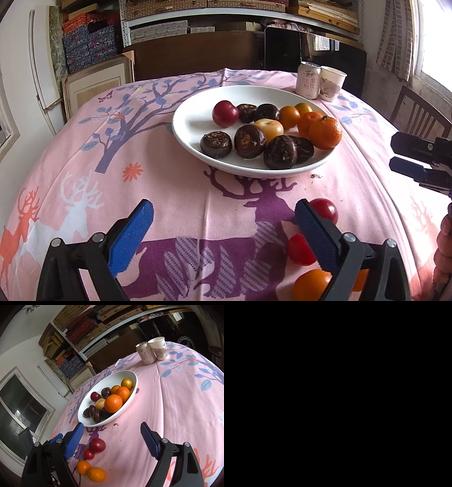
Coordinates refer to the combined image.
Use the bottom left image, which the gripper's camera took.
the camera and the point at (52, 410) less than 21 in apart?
no

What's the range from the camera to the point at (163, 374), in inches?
~8.8 in

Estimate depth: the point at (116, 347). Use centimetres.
~96.7 cm

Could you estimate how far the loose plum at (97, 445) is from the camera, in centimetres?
~17.1 cm

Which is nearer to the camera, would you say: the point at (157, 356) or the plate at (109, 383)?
the point at (157, 356)

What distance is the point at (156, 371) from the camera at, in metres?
~0.256 m

